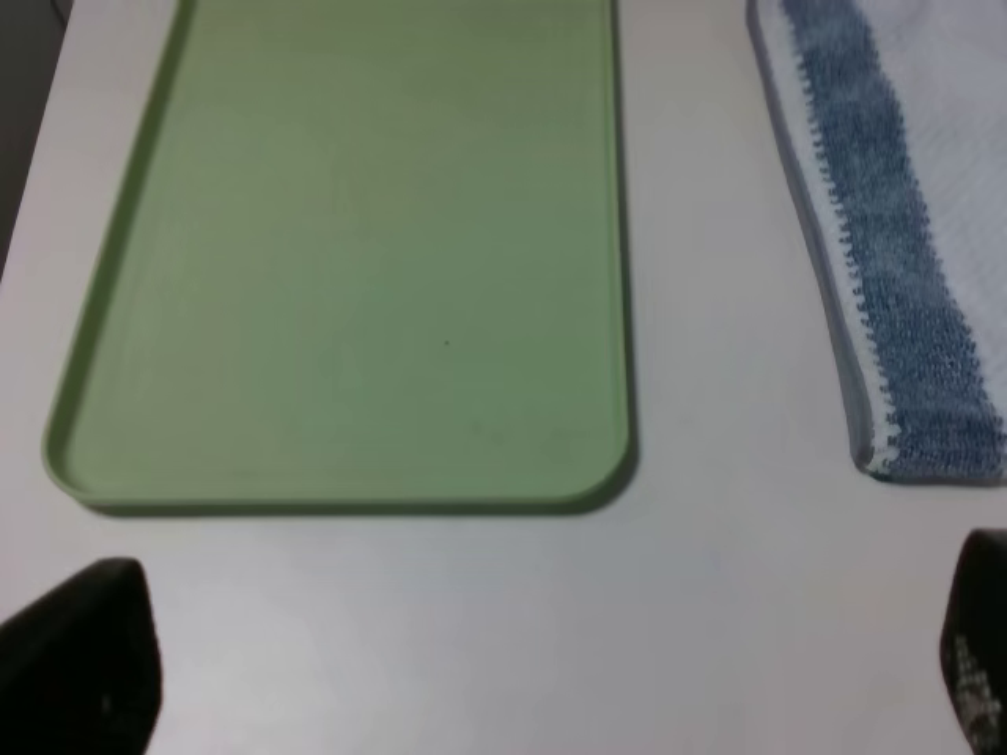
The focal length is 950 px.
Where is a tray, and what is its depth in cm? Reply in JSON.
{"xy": [345, 252], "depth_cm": 47.9}
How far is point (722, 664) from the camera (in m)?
0.368
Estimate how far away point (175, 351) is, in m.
0.453
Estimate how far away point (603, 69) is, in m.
0.542
